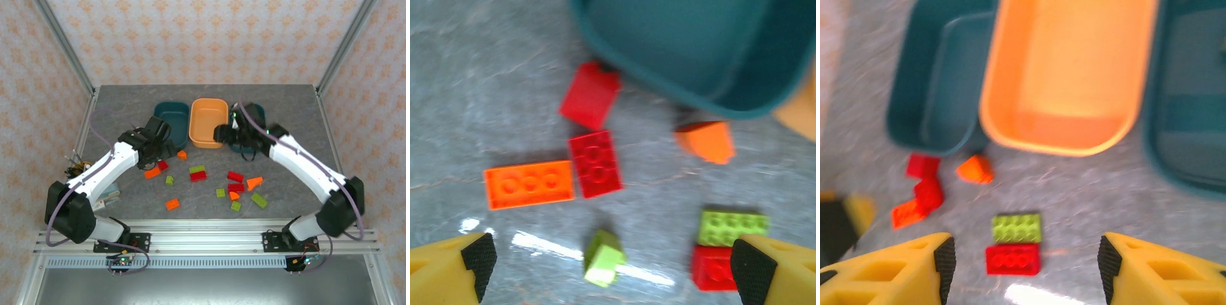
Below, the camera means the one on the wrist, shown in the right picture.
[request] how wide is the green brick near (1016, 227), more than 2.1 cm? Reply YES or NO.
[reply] YES.
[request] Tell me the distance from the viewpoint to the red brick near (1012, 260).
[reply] Roughly 28.8 cm.
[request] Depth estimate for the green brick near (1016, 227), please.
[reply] Roughly 30.2 cm.
